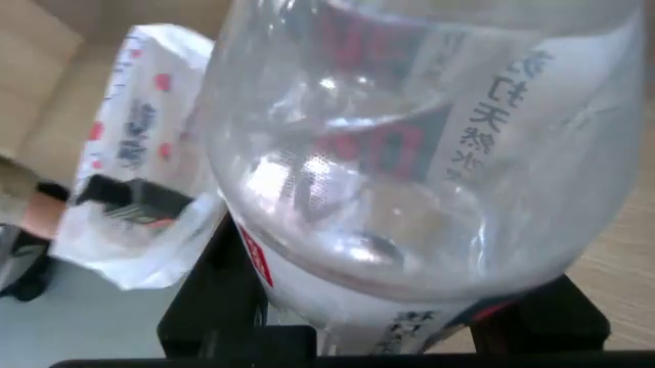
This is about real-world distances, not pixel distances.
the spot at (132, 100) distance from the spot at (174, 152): 10.2cm.
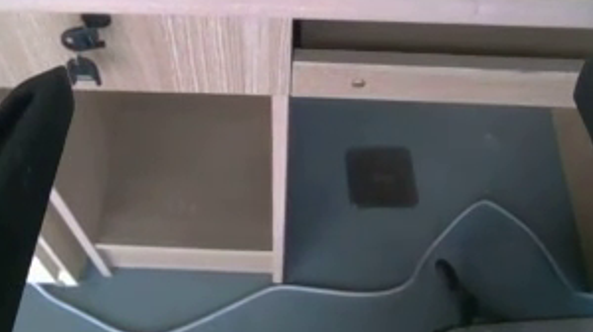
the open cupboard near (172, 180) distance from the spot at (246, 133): 14.0cm.
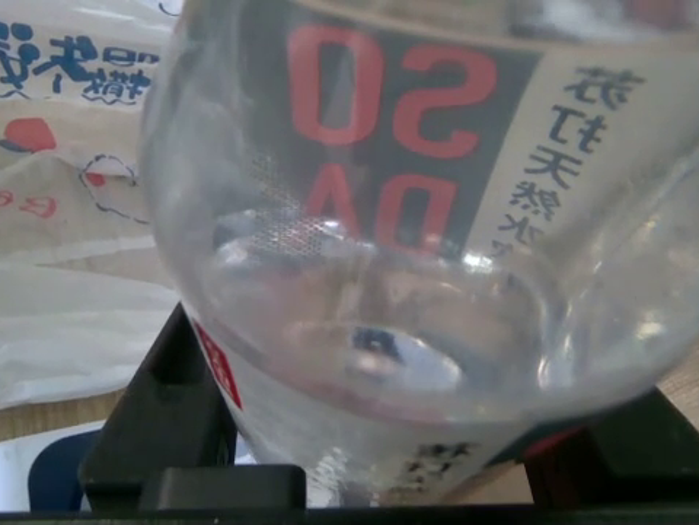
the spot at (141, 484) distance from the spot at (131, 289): 20.4cm.
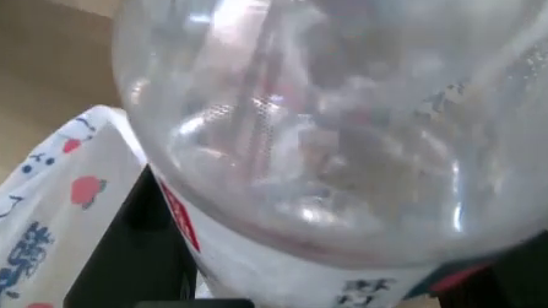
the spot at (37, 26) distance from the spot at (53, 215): 46.3cm.
